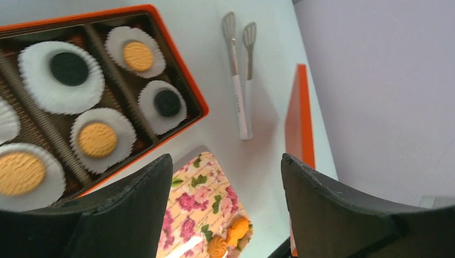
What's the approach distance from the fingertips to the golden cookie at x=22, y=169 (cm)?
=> ~5 cm.
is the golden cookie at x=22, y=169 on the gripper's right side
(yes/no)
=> No.
